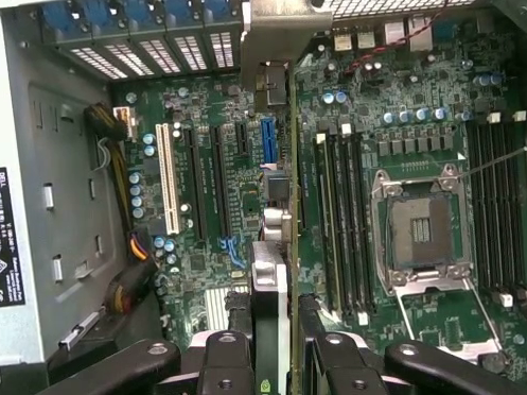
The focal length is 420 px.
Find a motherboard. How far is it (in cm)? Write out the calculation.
Pixel: (413, 186)
Edge pixels: (153, 240), (525, 196)
Size in pixels = √((525 - 153)² + (240 - 196)²) = 375 px
Actual size ≈ 30.5 cm
Depth = focal length × actual size / size in pixels = 420 × 30.5 / 375 = 34.2 cm
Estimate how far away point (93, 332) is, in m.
0.24
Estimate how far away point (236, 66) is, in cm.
32.5
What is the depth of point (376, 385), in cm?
8.3
